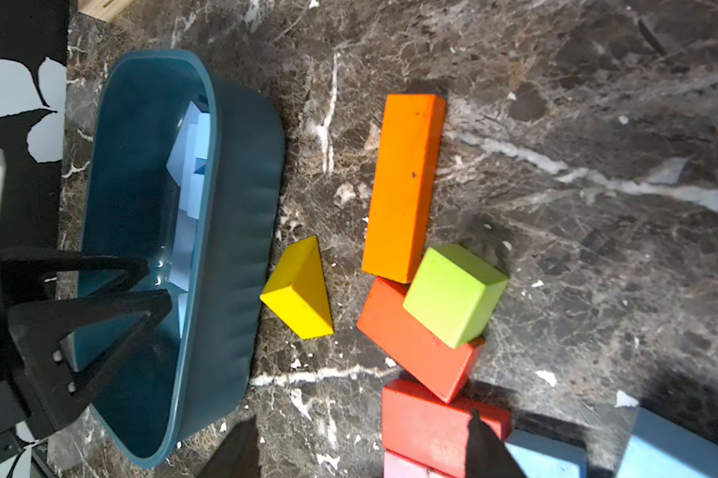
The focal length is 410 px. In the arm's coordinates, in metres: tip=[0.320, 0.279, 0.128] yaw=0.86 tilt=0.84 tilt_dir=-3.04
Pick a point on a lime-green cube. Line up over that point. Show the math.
Lime-green cube: pixel (454, 291)
Spot straight below the gripper: (521, 340)
Offset right in the picture ≈ -0.017 m
Offset up in the picture ≈ 0.021 m
Picture right, in the arm's axes = (cos(yaw), sin(yaw)) = (cos(0.86), sin(0.86)) = (0.652, 0.758)
Picture up, in the arm's axes = (-sin(yaw), cos(yaw)) = (-0.758, 0.652)
Move = offset right × picture right + offset up × picture up = -0.017 × (0.652, 0.758) + 0.021 × (-0.758, 0.652) = (-0.027, 0.001) m
Target = tip + move = (0.320, 0.279) + (-0.027, 0.001) = (0.293, 0.280) m
Distance to move = √((-0.027)² + 0.001²) = 0.027 m
Lined up to begin with (within 0.02 m)? 0.027 ≥ 0.02, so no
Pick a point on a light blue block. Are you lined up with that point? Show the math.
Light blue block: pixel (552, 461)
Spot straight below the gripper: (521, 340)
Offset right in the picture ≈ 0.015 m
Offset up in the picture ≈ -0.039 m
Picture right, in the arm's axes = (cos(yaw), sin(yaw)) = (cos(0.86), sin(0.86)) = (0.652, 0.758)
Picture up, in the arm's axes = (-sin(yaw), cos(yaw)) = (-0.758, 0.652)
Move = offset right × picture right + offset up × picture up = 0.015 × (0.652, 0.758) + (-0.039) × (-0.758, 0.652) = (0.039, -0.014) m
Target = tip + move = (0.320, 0.279) + (0.039, -0.014) = (0.359, 0.265) m
Distance to move = √(0.039² + (-0.014)²) = 0.041 m
Lined up (within 0.02 m)? 0.041 ≥ 0.02, so no
